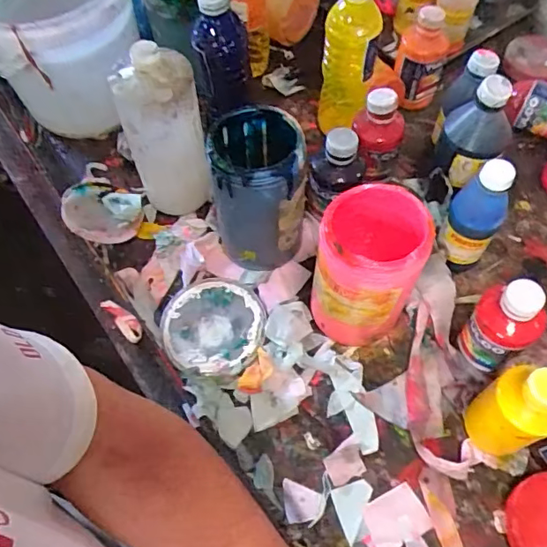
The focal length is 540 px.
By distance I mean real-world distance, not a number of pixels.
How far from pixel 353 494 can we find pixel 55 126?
1.889 ft

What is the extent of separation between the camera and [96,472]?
0.38 m

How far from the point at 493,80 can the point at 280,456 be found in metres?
0.43

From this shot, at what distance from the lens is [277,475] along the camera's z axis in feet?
1.78

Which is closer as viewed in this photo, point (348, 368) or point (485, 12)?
point (348, 368)

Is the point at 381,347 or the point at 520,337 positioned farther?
the point at 381,347

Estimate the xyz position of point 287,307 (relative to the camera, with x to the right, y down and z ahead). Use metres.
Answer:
(0.015, 0.038, 0.599)

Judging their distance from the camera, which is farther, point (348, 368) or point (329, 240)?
point (348, 368)

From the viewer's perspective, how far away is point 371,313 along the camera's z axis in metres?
0.51

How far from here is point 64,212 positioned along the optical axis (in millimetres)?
624

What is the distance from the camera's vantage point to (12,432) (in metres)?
0.32

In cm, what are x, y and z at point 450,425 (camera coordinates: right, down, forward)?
(17.9, 15.4, 54.7)

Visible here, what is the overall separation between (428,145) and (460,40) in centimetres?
17.9

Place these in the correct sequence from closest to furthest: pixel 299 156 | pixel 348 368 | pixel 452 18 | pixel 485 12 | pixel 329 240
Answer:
pixel 329 240 → pixel 299 156 → pixel 348 368 → pixel 452 18 → pixel 485 12

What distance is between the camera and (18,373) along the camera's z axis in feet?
1.14

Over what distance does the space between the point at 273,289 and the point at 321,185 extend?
0.422 ft

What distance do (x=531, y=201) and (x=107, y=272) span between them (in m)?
0.52

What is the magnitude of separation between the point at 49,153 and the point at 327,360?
493mm

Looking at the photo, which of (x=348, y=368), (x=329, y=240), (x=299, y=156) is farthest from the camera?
(x=348, y=368)

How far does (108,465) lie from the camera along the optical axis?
0.38m

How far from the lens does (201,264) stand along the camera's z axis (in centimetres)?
62.5

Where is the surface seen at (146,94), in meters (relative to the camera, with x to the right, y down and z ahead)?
(-0.120, -0.169, 0.511)

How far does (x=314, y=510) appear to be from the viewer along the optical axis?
51.2 cm
